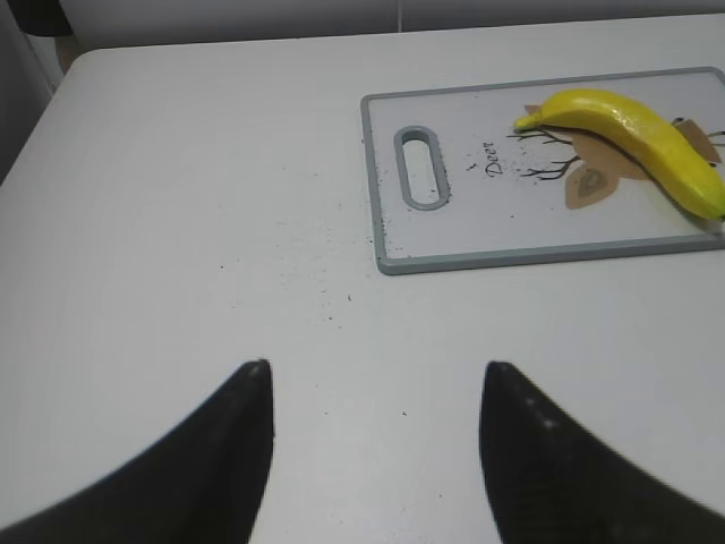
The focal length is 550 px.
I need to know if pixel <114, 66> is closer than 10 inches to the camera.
No.
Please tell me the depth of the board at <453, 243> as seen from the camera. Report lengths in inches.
Approximately 16.9 inches.
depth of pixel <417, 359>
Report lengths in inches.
Approximately 14.8 inches.
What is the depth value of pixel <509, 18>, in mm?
Approximately 670 millimetres.
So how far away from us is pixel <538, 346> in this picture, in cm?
Approximately 37.8 centimetres.
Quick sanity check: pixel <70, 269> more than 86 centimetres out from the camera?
No.
